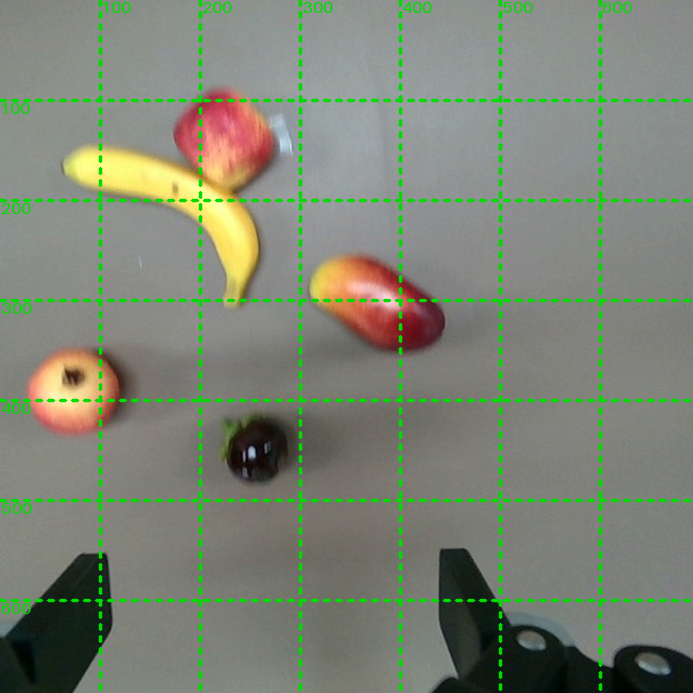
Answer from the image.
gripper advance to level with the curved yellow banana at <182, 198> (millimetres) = 319
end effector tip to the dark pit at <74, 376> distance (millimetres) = 373
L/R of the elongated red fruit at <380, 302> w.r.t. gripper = right
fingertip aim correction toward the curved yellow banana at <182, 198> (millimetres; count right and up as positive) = -100, 164
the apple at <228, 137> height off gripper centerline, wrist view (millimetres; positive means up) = 205
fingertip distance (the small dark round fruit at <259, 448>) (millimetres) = 349
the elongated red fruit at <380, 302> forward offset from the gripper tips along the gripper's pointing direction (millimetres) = 311
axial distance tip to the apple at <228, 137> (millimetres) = 288
